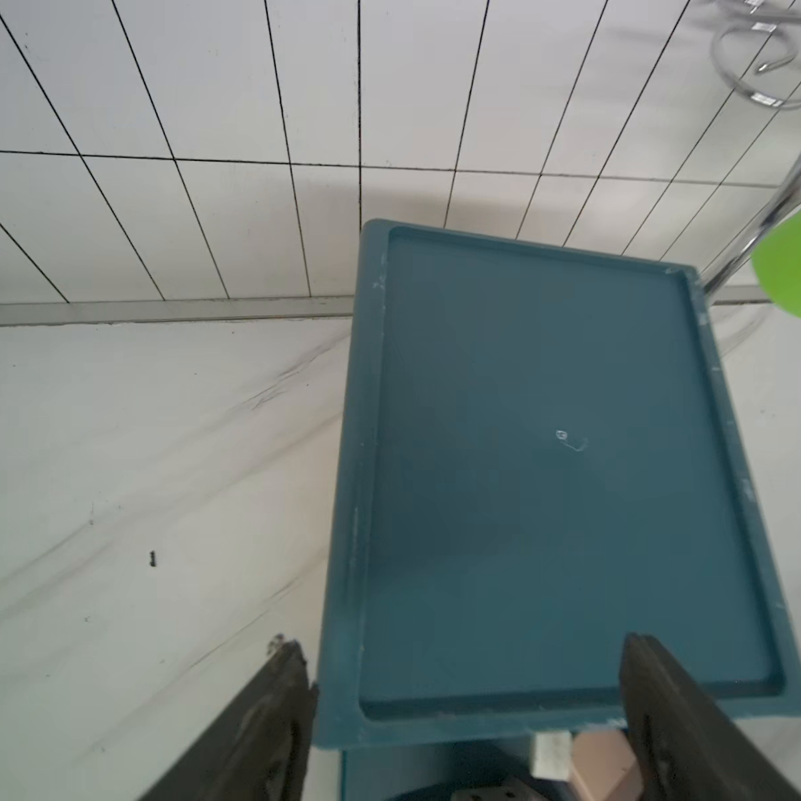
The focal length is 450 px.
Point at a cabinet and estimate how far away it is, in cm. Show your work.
Position in the image: (543, 452)
Endpoints: (467, 234), (564, 731)
Apparent size = sqrt((564 - 467)^2 + (731 - 234)^2) = 506 px
True size: about 21.7 cm
Depth = focal length * true size / apparent size = 450 * 21.7 / 506 = 19.3 cm
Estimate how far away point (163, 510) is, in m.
0.35
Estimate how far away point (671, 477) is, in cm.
21.9
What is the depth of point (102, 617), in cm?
31.9
